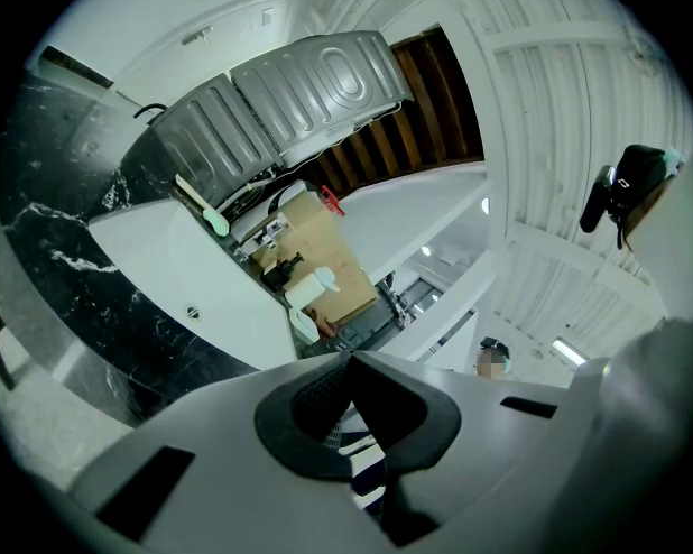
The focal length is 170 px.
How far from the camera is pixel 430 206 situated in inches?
53.62

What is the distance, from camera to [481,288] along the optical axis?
5.255 feet

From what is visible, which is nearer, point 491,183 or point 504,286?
point 491,183

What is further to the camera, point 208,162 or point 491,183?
point 491,183

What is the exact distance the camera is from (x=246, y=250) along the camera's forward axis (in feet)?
1.62

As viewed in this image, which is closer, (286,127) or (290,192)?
(286,127)

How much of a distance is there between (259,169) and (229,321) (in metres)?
0.70

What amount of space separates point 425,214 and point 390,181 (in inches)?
47.56

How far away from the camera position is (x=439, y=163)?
1.49 m

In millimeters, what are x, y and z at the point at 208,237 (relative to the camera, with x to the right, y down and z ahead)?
(-375, -105, 378)

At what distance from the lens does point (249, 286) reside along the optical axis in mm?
459

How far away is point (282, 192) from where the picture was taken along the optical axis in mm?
1464

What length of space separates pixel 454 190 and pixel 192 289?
1.96 m

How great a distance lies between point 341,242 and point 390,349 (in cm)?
138.2

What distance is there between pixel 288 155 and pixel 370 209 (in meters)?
1.34

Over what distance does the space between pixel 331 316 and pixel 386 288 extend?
27.73 inches

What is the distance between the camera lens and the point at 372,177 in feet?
6.67

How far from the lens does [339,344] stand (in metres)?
1.50

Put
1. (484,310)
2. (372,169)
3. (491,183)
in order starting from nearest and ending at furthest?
(491,183)
(372,169)
(484,310)

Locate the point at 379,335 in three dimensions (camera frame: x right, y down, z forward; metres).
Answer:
(0.361, 0.649, 1.792)

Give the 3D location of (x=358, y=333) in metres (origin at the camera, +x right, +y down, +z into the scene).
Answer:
(0.111, 0.540, 1.568)

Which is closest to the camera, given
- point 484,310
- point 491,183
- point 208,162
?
point 208,162

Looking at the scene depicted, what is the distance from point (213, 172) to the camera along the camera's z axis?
56.3cm
